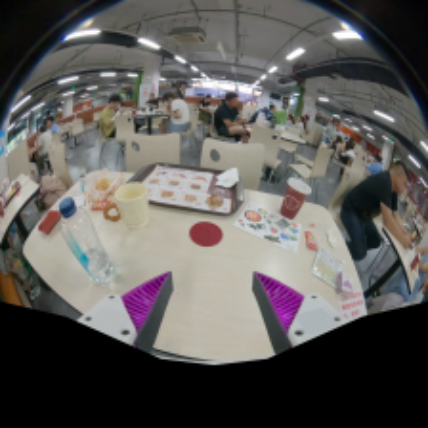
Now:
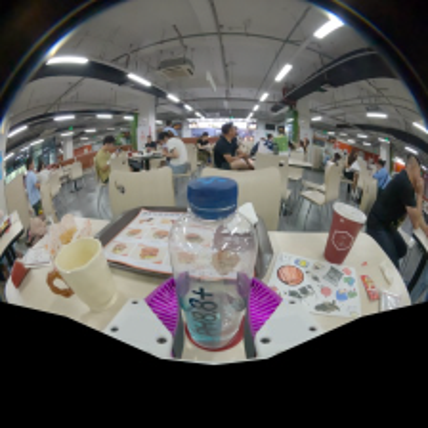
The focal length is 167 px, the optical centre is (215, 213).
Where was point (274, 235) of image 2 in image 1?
[248, 192]
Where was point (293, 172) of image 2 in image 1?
[286, 145]
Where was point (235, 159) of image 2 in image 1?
[234, 125]
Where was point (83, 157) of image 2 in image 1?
[83, 113]
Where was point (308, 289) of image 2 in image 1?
[262, 226]
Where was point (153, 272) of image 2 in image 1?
[171, 205]
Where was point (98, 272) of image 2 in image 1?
[145, 201]
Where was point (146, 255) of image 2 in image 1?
[165, 195]
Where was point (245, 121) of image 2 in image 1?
[251, 86]
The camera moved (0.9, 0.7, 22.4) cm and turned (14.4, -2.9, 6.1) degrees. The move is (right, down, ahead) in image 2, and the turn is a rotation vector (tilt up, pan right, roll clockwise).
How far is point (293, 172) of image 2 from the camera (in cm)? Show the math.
Match in image 1: (286, 145)
Lens distortion: too large to triangulate
Depth ≈ 245.9 cm
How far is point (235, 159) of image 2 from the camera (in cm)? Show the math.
Match in image 1: (234, 125)
Lens distortion: too large to triangulate
Depth ≈ 235.6 cm
